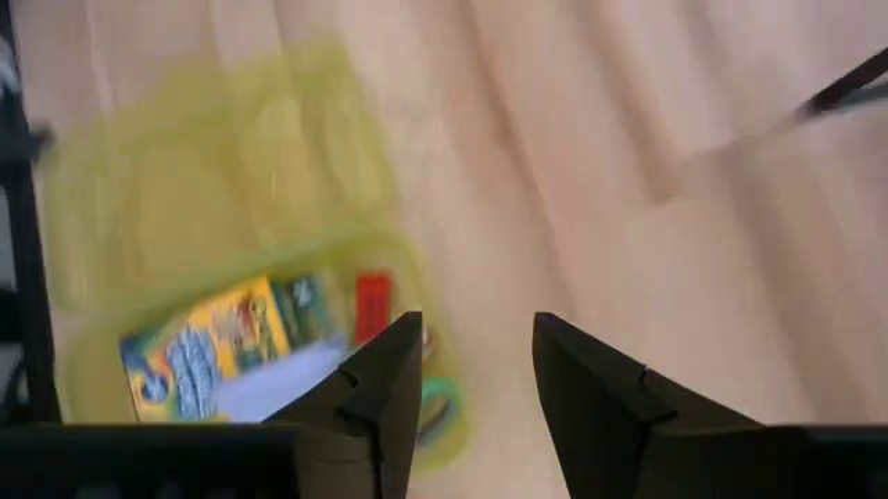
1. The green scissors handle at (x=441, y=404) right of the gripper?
no
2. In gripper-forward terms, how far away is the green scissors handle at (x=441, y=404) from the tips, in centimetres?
12.3
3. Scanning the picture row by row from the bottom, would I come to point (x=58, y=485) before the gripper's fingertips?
yes
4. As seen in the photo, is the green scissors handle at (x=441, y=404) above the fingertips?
no
